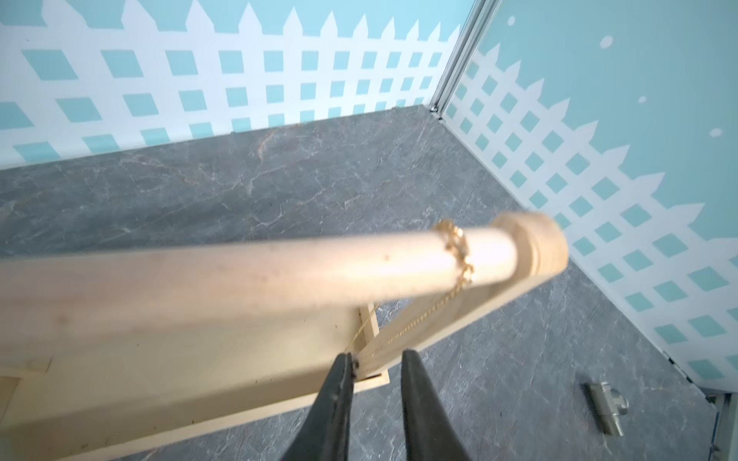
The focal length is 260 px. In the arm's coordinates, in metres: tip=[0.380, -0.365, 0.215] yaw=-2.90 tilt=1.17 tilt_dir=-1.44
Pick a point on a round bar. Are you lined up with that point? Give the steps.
Round bar: at (83, 298)
Where the gripper would land if it went straight down: (319, 416)
Offset right in the image ~ -0.064 m
Offset up in the image ~ -0.003 m
Image right, in the arm's axes = (cos(yaw), sin(yaw)) = (cos(-2.90), sin(-2.90)) = (-0.971, -0.239)
Image up, in the arm's axes = (-sin(yaw), cos(yaw)) = (0.239, -0.971)
Move = offset right * image right + offset up * image up = -0.064 * (-0.971, -0.239) + (-0.003) * (0.239, -0.971) = (0.061, 0.018) m
Goal = tip + move = (0.380, -0.365) + (0.061, 0.018) = (0.441, -0.347) m
Length of the move = sqrt(0.061**2 + 0.018**2) = 0.064 m
Lined up (within 0.02 m)? 0.064 >= 0.02, so no
